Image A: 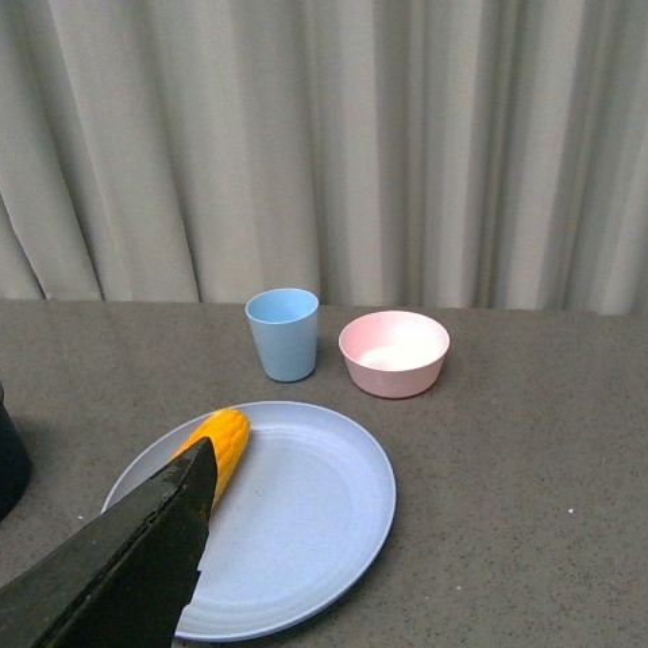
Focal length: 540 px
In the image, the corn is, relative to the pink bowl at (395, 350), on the left.
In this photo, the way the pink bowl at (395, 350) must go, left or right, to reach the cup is left.
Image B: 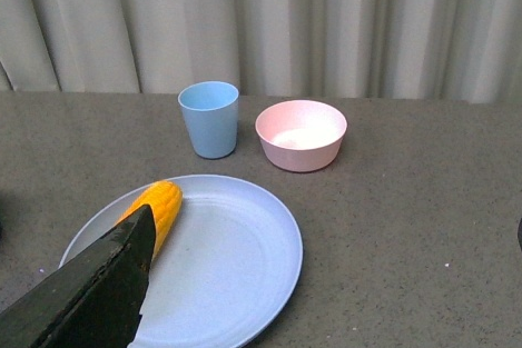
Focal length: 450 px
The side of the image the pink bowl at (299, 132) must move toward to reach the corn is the left.
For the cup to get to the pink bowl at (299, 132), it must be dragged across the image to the right.
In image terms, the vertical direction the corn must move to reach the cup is up.
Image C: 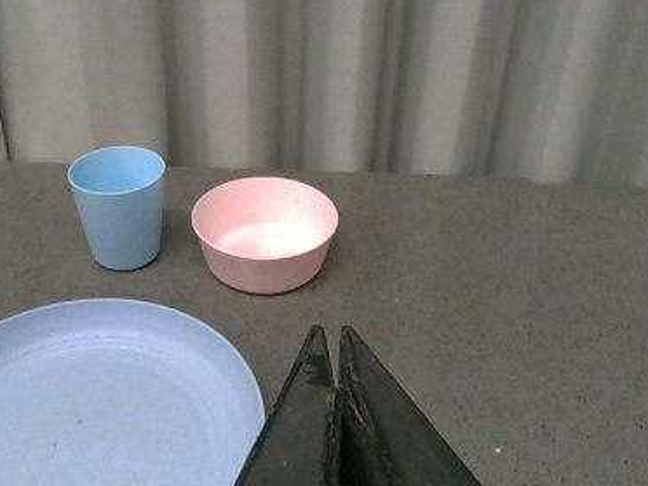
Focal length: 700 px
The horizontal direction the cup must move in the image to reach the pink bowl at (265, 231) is right.
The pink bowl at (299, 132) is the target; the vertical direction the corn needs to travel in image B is up.
